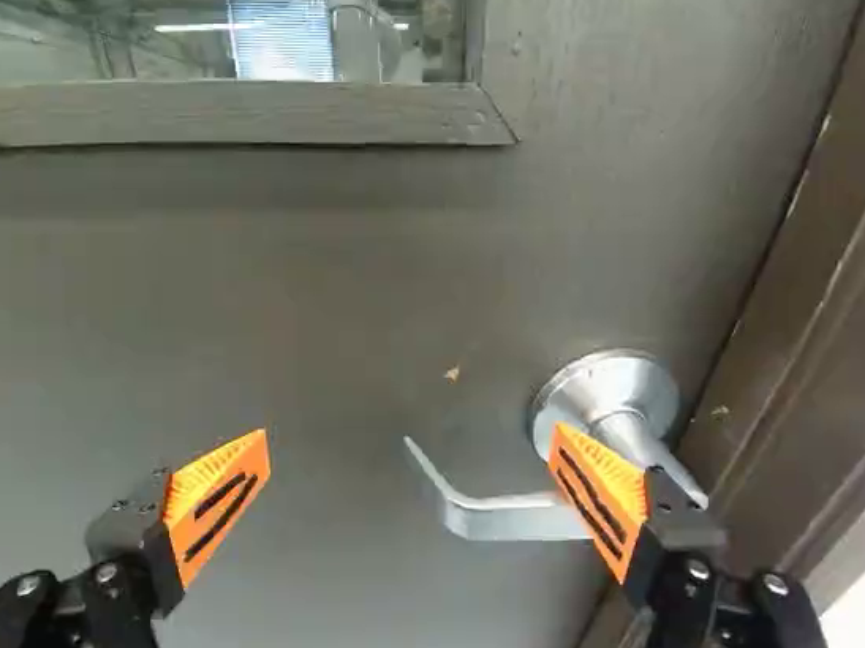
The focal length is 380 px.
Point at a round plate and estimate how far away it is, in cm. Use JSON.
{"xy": [603, 383], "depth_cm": 20.6}
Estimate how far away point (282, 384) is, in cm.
20.4
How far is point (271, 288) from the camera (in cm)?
17.8
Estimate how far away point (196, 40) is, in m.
0.14
